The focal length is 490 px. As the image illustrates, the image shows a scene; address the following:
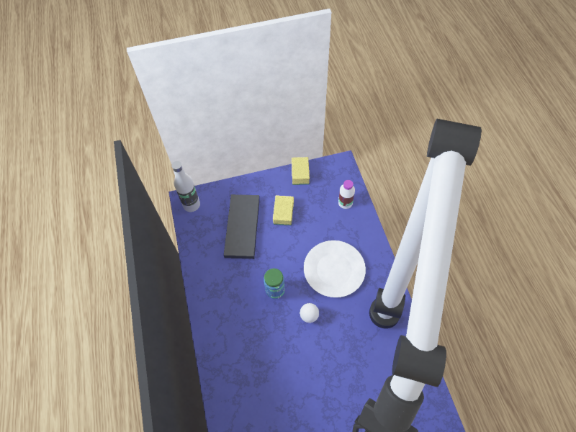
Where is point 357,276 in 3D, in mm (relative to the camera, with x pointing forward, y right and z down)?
(1520, 216, 187)

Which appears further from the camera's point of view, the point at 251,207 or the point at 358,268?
the point at 251,207

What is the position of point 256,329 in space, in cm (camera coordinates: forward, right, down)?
(145.5, -9.3, 33.8)

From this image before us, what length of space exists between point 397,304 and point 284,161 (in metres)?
1.14

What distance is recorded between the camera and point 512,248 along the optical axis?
229.3 centimetres

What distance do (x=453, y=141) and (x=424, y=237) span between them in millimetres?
171

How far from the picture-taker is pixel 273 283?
4.623ft

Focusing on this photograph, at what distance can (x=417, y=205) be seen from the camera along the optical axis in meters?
1.00

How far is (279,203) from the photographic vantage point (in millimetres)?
1629

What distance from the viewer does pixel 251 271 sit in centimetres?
154.7

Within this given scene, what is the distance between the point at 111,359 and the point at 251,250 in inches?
37.90

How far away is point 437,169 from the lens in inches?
33.33

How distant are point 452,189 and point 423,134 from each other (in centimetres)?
190.8

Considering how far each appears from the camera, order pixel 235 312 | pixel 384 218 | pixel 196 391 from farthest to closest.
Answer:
pixel 384 218
pixel 196 391
pixel 235 312

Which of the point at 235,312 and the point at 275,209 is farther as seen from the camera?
the point at 275,209

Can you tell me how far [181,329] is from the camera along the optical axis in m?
1.74

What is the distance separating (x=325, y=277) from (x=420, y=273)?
2.316 feet

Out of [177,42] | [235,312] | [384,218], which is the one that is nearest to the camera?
[235,312]

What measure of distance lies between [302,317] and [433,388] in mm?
412

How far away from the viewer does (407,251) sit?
111.8cm

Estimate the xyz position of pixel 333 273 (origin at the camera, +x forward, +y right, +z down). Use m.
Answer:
(1.534, 0.141, 0.180)

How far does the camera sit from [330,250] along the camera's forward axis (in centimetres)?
156.9
